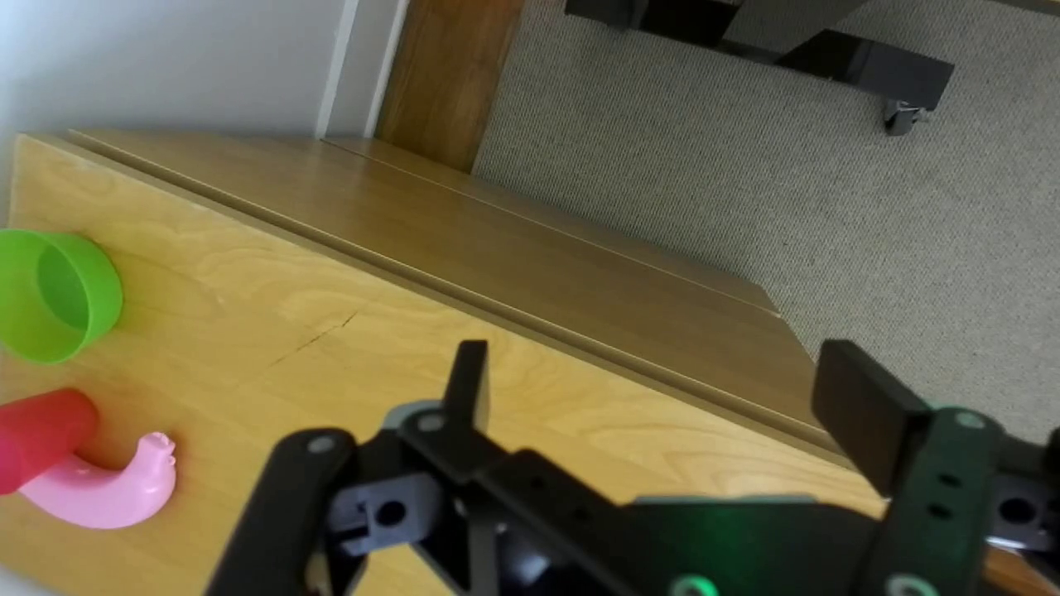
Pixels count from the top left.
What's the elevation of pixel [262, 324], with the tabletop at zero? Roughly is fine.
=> 0mm
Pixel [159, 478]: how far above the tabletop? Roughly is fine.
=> 25mm
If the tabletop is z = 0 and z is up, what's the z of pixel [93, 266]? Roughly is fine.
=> 28mm
